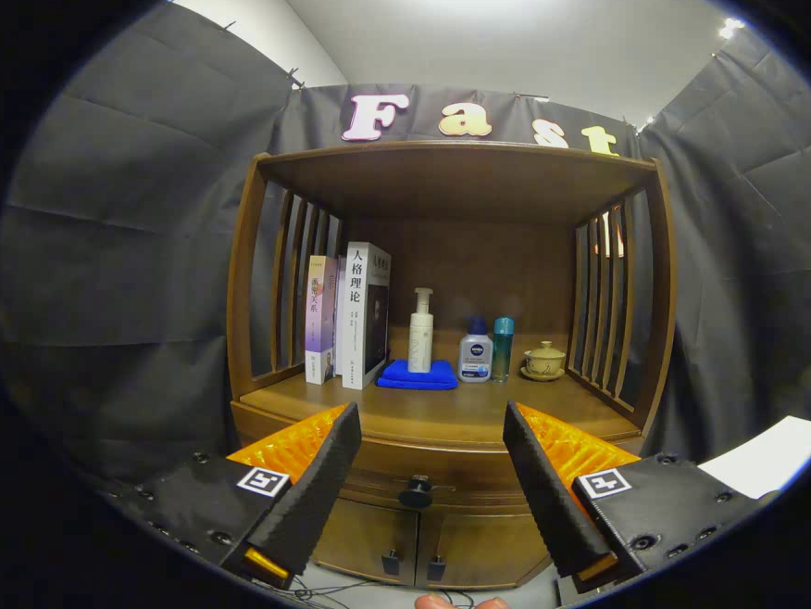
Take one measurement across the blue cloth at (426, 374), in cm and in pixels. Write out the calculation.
Physical span ≈ 12.5 cm
Edges: (380, 374), (454, 374)
Span in the image = 454 − 380 = 74 px
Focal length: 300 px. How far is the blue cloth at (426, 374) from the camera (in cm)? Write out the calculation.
Depth = focal length × physical span ÷ span in the image = 300 × 12.5 ÷ 74 = 50.7 cm
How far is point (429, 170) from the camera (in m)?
0.394
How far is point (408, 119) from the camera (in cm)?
134.0
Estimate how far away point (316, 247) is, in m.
0.560
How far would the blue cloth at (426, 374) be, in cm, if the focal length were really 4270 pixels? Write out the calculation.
Depth = focal length × physical span ÷ span in the image = 4270 × 12.5 ÷ 74 = 721.3 cm
